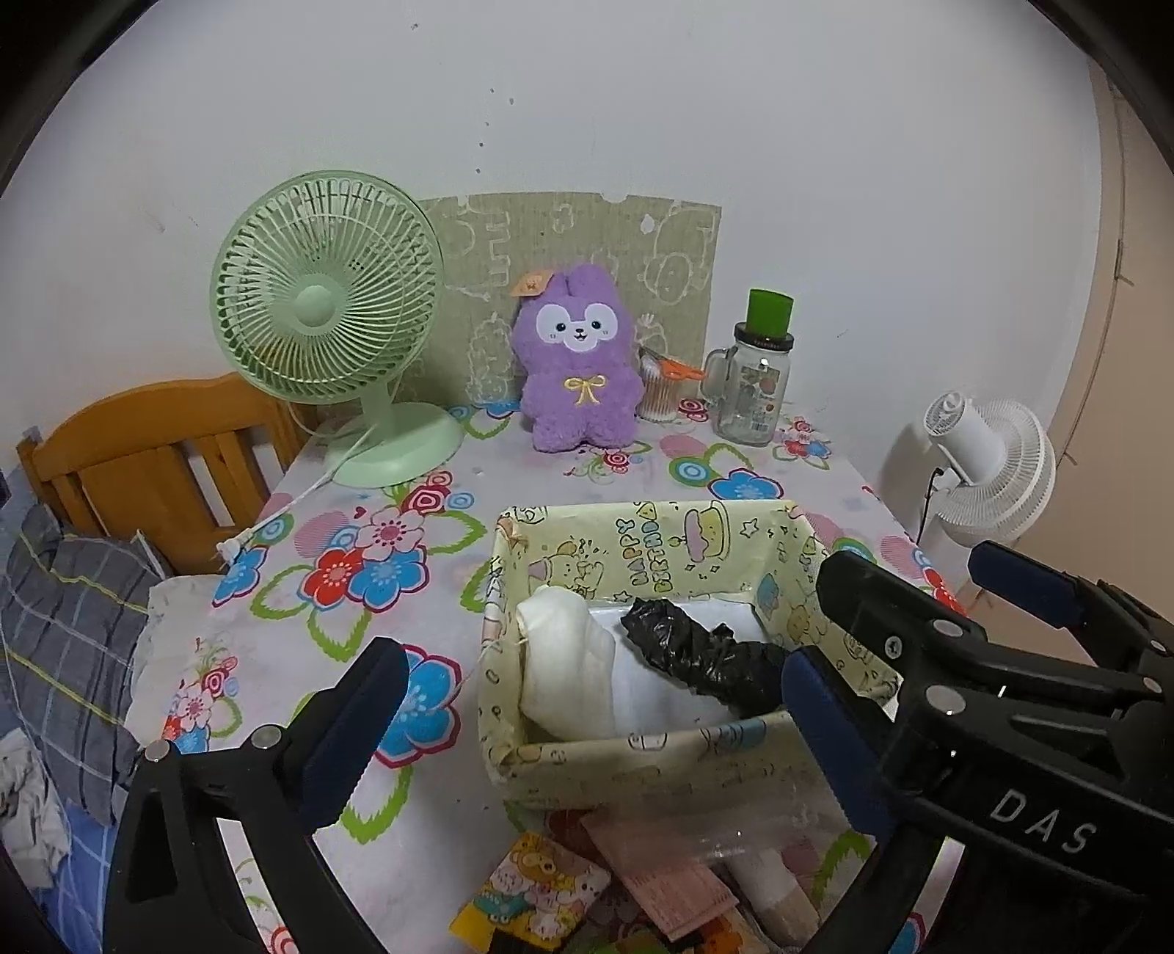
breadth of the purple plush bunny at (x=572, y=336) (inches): 5
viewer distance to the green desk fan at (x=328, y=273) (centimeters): 27
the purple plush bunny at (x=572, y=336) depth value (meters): 0.46
